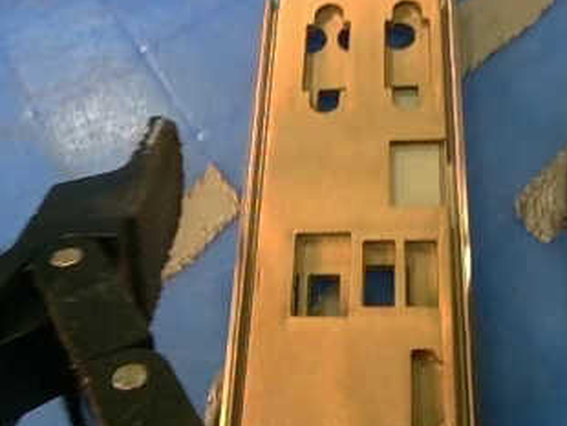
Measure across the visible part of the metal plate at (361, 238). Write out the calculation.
Physical size ≈ 5.3 cm
Opposite edges: (242, 240), (467, 231)
Size in the image = √((467 - 242)² + (240 - 231)²) = 225 px
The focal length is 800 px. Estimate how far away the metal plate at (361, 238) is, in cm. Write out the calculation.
Depth = focal length × physical size / size in the image = 800 × 5.3 / 225 = 18.8 cm
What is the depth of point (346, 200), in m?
0.193
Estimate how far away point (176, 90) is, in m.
0.230
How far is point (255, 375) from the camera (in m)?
0.174
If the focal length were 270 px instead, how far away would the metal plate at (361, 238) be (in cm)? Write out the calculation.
Depth = focal length × physical size / size in the image = 270 × 5.3 / 225 = 6.4 cm
